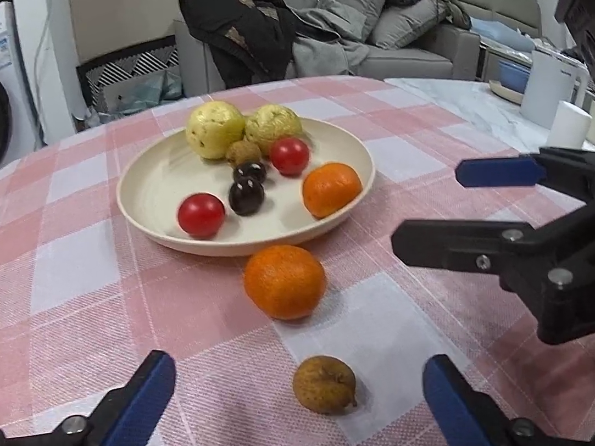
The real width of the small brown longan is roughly 26 mm.
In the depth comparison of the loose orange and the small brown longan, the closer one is the small brown longan.
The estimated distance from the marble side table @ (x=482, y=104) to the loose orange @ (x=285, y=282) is 937 mm.
